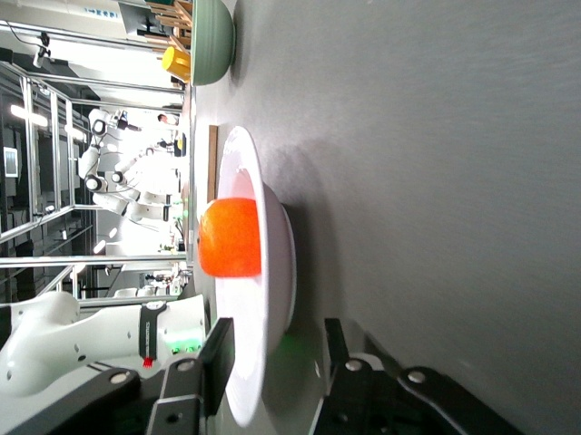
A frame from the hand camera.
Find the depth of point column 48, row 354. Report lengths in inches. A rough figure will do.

It's roughly 26 inches from the lens.

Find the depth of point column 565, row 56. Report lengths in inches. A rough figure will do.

It's roughly 3 inches from the lens.

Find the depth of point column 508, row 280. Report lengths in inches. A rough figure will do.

It's roughly 3 inches from the lens.

